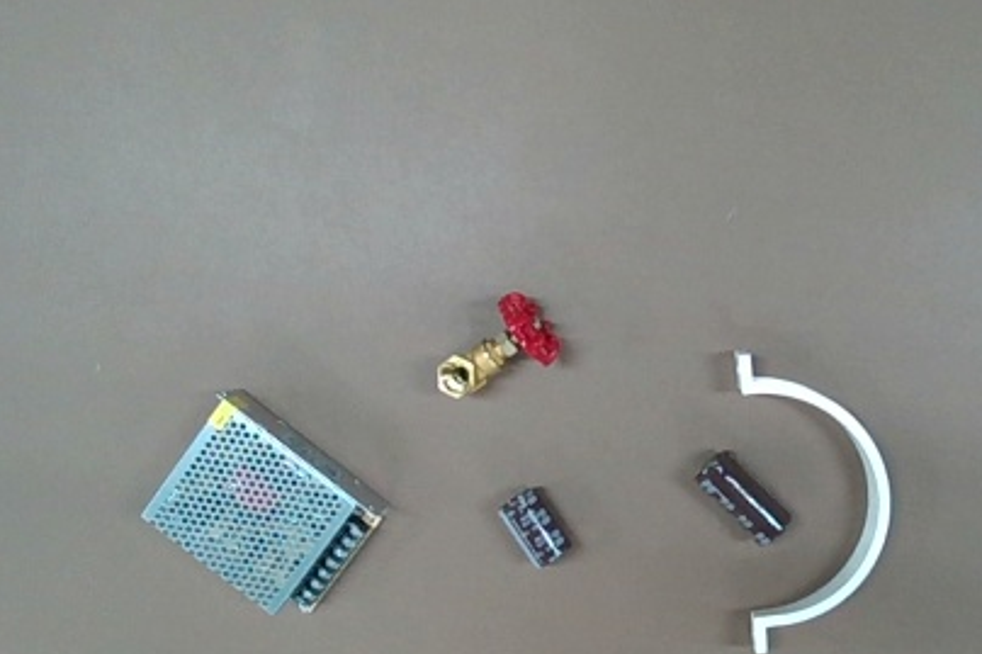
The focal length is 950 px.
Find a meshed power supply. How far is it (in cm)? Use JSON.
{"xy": [254, 504], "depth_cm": 61.2}
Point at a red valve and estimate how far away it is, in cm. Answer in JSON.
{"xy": [528, 329], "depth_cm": 57.5}
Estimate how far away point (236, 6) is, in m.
0.601
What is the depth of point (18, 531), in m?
0.658
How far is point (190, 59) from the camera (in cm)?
60.7
